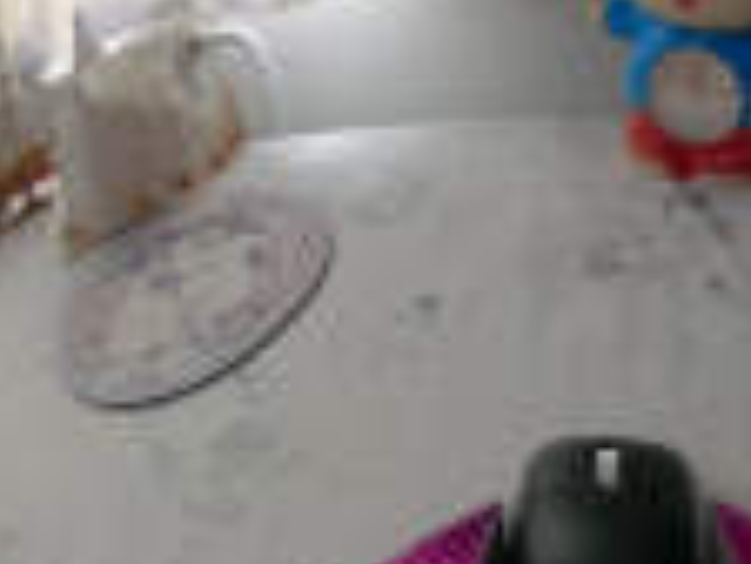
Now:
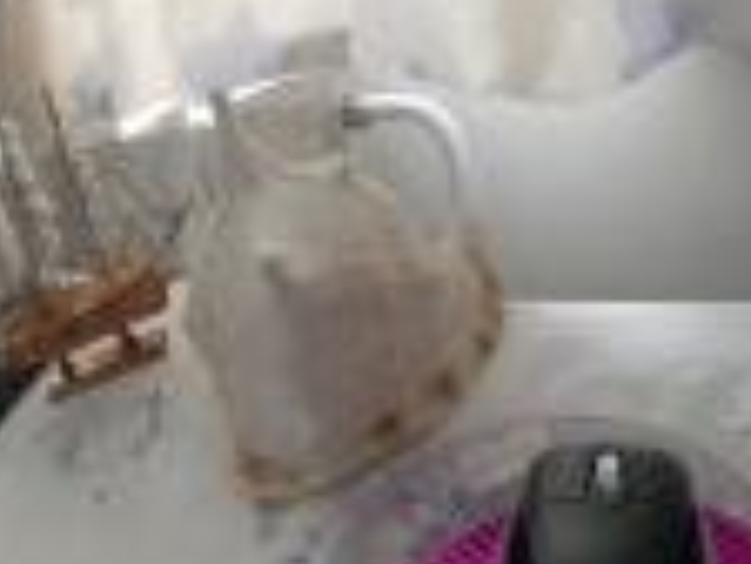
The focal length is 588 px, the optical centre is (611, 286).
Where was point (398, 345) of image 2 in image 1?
[151, 150]
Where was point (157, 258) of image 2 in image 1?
[50, 134]
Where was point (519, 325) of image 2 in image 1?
[249, 153]
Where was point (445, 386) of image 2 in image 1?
[184, 182]
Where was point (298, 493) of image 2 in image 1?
[88, 244]
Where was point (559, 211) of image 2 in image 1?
[346, 104]
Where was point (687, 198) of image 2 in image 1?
[440, 82]
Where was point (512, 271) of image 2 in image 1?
hidden
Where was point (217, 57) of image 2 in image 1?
[109, 11]
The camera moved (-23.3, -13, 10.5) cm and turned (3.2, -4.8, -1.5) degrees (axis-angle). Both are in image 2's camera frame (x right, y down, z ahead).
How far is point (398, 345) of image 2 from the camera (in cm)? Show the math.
Same point in image 1: (151, 150)
Lens distortion: too large to triangulate
Depth ≈ 29.0 cm
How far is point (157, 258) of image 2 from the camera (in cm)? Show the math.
Same point in image 1: (50, 134)
Lens distortion: too large to triangulate
Depth ≈ 32.3 cm
